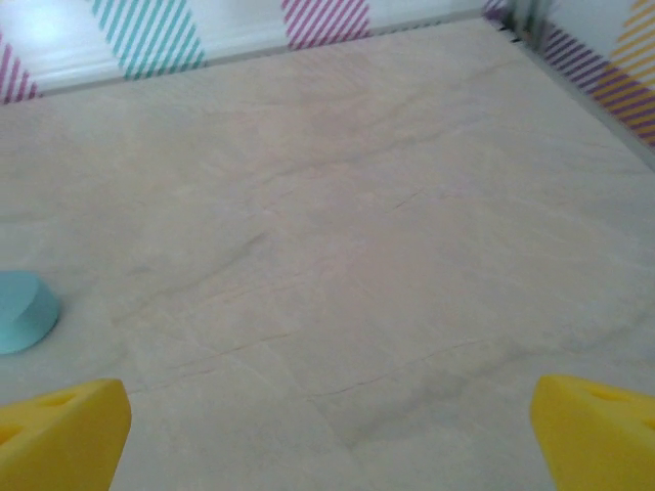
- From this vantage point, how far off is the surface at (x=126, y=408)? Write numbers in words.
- Nine centimetres
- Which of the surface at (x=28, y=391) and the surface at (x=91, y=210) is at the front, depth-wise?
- The surface at (x=28, y=391)
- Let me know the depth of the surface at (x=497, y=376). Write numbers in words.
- Seventeen centimetres
